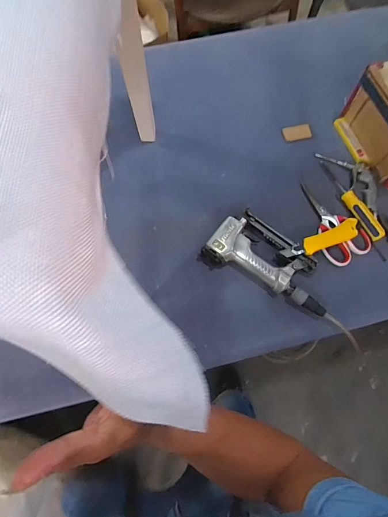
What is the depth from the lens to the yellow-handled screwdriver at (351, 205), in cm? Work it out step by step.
Opposite edges: (321, 159), (382, 239)
True size across the view: about 20.6 cm
Size in pixels = sqrt((382 - 321)^2 + (239 - 159)^2) = 101 px
Focal length: about 330 px
Distance = focal length * true size / size in pixels = 330 * 20.6 / 101 = 67.3 cm
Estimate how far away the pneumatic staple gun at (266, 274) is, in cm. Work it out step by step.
Opposite edges: (200, 252), (327, 312)
True size across the view: about 27.3 cm
Size in pixels = sqrt((327 - 200)^2 + (312 - 252)^2) = 140 px
Distance = focal length * true size / size in pixels = 330 * 27.3 / 140 = 64.3 cm
